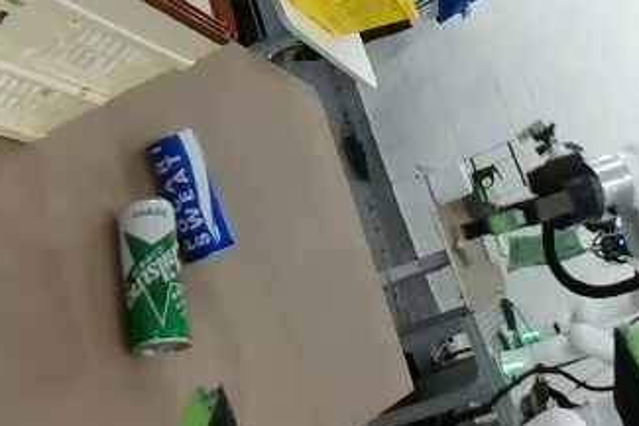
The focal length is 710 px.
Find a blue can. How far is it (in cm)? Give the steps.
Pixel: (185, 183)
Endpoints: (168, 137), (210, 253)
Size in pixels = √((210 − 168)² + (253 − 137)²) = 123 px
Actual size ≈ 12.6 cm
Depth = focal length × actual size ÷ size in pixels = 710 × 12.6 ÷ 123 = 72.7 cm
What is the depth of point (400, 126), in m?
4.146
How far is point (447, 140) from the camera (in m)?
4.048
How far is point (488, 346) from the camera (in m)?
2.323
